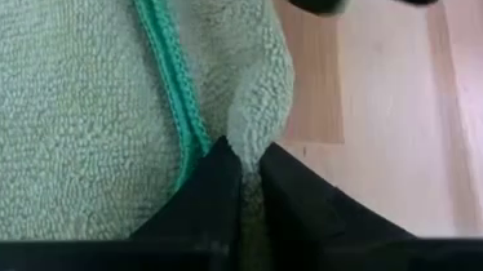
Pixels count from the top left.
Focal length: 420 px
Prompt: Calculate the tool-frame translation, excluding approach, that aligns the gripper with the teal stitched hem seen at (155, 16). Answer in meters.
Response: left by 0.023 meters, up by 0.035 meters

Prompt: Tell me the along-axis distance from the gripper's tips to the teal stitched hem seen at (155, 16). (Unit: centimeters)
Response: 1.0 centimeters

